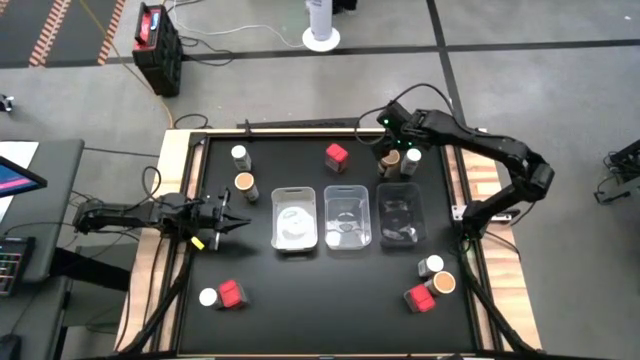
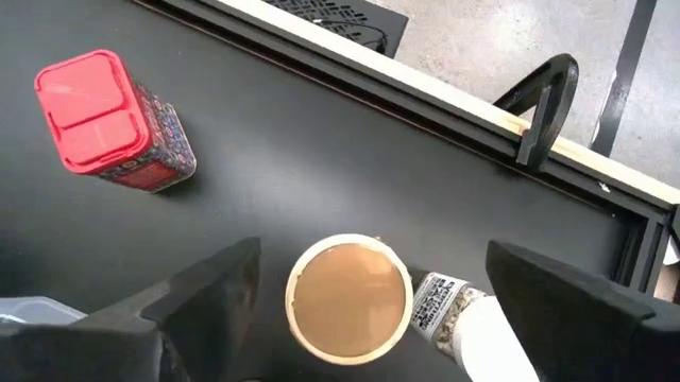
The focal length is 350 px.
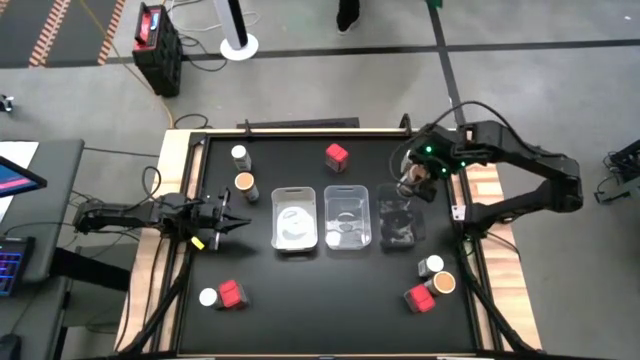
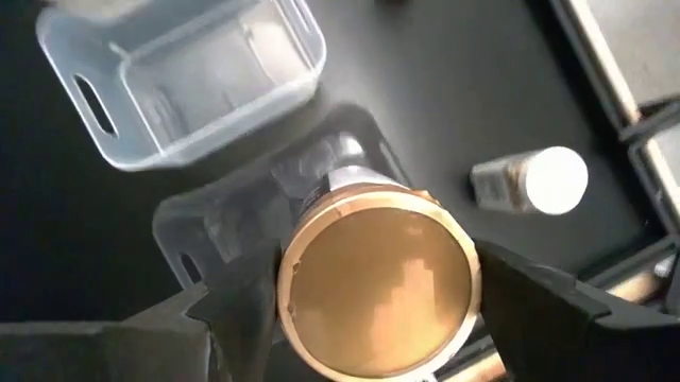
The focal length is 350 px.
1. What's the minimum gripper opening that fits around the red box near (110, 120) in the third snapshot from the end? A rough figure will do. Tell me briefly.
0.08 m or so.
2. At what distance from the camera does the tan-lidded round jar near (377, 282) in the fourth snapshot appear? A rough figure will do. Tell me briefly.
0.09 m from the camera.
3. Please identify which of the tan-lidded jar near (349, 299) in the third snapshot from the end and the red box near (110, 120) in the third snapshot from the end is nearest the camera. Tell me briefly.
Looks like the tan-lidded jar.
